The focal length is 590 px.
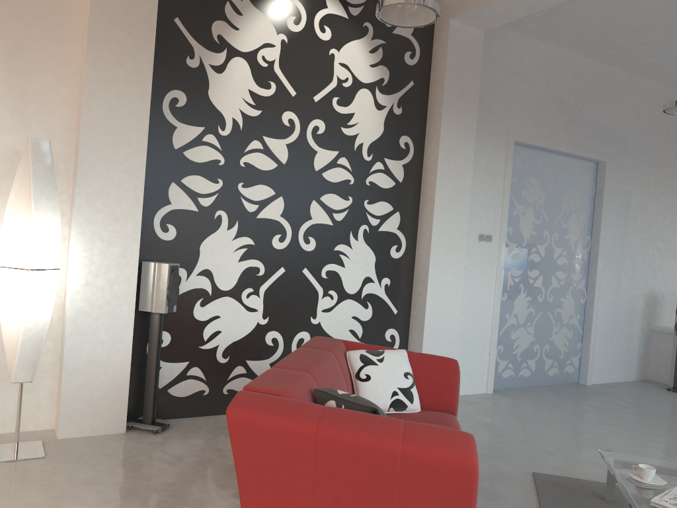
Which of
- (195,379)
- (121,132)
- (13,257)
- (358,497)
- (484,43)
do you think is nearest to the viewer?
(358,497)

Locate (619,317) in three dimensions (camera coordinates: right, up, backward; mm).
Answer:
(3219, -732, -6725)

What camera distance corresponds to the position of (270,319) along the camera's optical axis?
449 cm

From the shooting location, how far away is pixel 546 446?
166 inches

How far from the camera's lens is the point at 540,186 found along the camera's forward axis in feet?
19.9

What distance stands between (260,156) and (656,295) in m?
5.33

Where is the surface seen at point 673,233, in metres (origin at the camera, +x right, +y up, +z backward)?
(4.11, 0.26, -7.19)

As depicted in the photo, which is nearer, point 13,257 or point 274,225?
point 13,257

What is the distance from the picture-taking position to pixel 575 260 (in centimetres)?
642

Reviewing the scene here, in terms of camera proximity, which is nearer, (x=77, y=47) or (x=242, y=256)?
(x=77, y=47)

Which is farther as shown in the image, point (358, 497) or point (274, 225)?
point (274, 225)

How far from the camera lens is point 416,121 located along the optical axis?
201 inches

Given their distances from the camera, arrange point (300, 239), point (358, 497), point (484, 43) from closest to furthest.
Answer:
point (358, 497), point (300, 239), point (484, 43)

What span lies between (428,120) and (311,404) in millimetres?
3514

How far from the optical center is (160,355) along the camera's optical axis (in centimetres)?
408

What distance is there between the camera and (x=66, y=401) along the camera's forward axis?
11.8 feet

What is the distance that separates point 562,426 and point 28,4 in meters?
4.85

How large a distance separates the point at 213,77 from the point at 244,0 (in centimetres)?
63

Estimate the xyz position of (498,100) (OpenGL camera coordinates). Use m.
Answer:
(1.53, 1.46, -5.58)

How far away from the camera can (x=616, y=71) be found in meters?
6.46

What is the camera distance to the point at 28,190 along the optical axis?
3.21 m

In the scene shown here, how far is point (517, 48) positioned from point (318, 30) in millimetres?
2196

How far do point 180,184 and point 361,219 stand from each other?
152 cm
